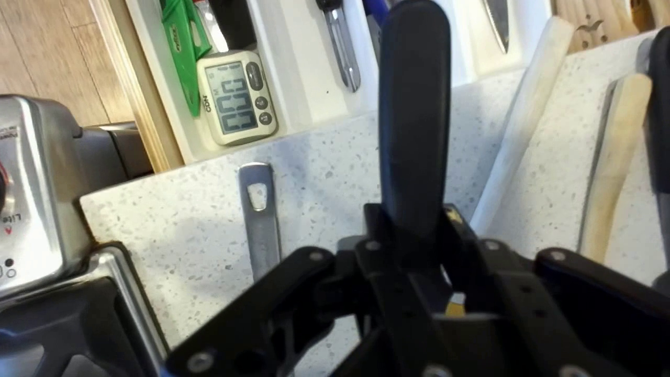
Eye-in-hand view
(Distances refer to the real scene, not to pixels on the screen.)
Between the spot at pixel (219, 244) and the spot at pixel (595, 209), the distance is 268 mm.
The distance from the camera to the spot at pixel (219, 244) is 239 mm.
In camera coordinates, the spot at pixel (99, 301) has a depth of 202 mm.
